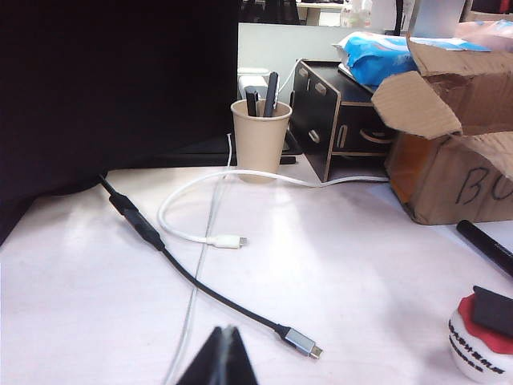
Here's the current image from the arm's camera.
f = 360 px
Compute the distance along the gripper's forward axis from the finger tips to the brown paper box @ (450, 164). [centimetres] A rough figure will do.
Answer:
26 cm.
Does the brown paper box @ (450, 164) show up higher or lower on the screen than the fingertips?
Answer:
Higher.
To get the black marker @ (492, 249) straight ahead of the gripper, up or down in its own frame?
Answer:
Down.
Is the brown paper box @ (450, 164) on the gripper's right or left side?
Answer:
Right.
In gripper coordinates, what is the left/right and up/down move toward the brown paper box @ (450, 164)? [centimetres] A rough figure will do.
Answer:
19 cm to the right and 7 cm down.
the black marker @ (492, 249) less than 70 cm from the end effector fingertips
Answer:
Yes.
